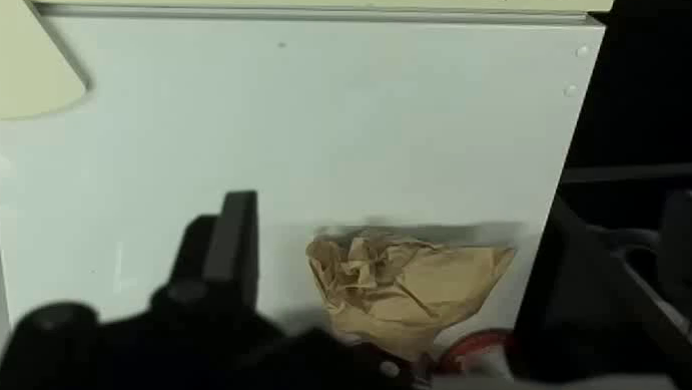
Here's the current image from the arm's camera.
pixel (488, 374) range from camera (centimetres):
72.7
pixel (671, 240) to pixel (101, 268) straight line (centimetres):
52.4
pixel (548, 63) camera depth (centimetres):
59.3
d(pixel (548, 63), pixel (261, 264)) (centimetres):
29.2
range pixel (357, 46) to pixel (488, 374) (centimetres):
35.8
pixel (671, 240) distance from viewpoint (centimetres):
15.9
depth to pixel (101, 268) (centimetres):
60.6
